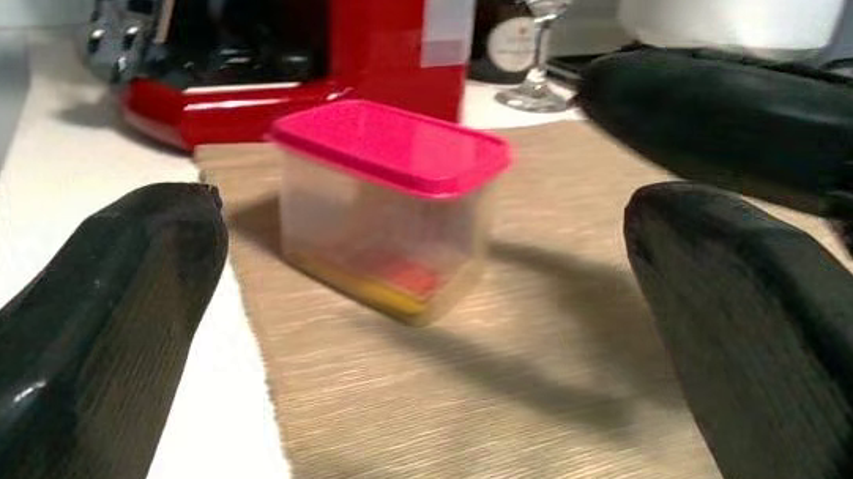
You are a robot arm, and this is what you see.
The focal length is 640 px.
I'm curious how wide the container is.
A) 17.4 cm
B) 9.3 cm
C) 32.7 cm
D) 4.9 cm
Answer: B
